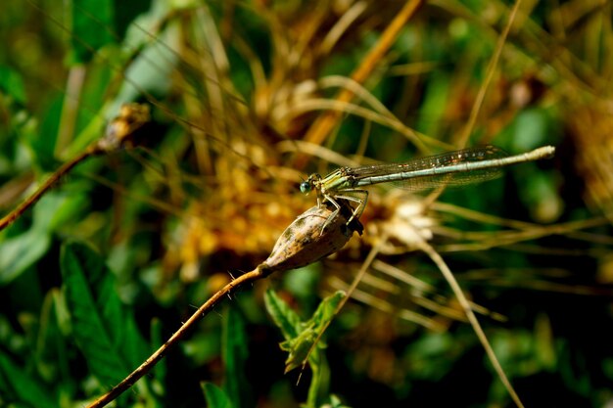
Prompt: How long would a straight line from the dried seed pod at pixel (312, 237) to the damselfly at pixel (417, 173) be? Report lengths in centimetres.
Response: About 4.3 cm

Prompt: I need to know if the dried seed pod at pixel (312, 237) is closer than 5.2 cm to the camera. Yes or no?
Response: No

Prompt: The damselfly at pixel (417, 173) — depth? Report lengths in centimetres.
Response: About 16.8 cm

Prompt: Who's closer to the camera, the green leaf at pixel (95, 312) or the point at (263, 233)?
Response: The green leaf at pixel (95, 312)

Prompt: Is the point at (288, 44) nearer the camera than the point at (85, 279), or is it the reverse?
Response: The point at (85, 279)

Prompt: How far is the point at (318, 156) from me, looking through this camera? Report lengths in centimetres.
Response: About 19.1 cm

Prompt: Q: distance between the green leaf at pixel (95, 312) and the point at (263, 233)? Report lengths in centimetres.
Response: About 3.8 cm

